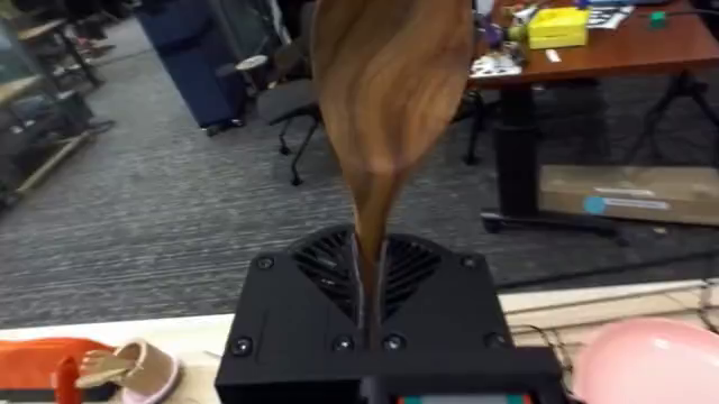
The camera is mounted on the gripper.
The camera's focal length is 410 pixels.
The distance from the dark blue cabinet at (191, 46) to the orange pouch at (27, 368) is 113.8 inches.
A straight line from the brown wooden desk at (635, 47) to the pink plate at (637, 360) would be 45.3 inches long.
